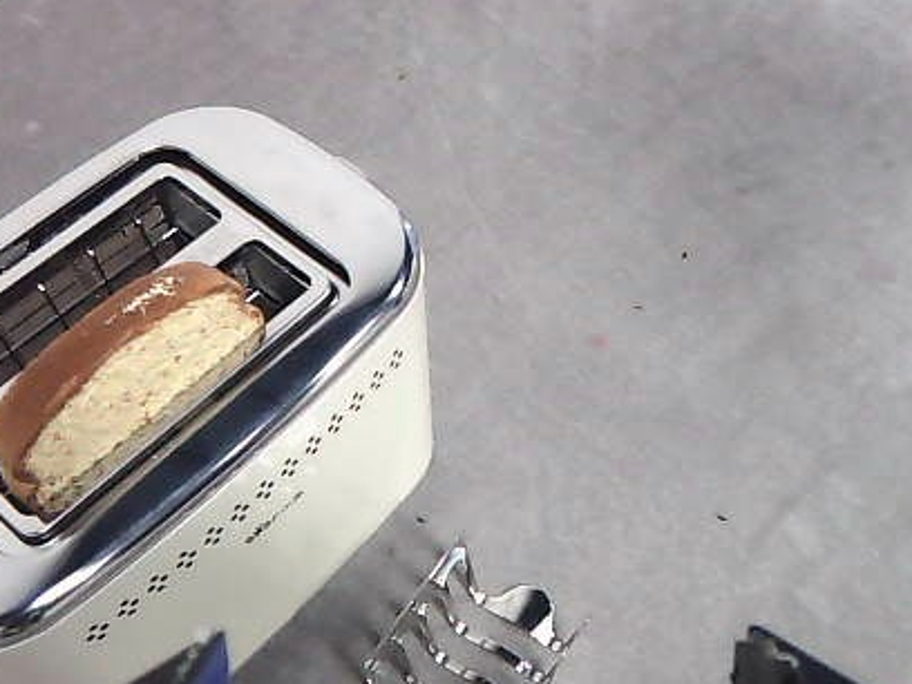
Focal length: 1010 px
In this shot, the vertical image direction of the toaster with respect to the bread is down.
In the image, the sideways direction away from the toaster for the gripper is right.
Centring the bread horizontally in the photo means moving it to the right.
